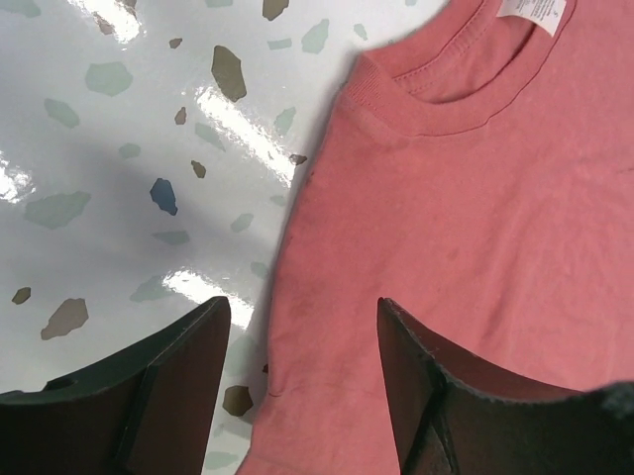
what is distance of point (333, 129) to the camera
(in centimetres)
18.3 cm
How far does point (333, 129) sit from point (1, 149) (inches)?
5.0 in
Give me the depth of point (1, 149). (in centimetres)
12.9 cm
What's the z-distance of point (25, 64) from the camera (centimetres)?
12.5 cm
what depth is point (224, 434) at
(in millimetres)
207 mm
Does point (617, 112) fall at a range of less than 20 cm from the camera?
No
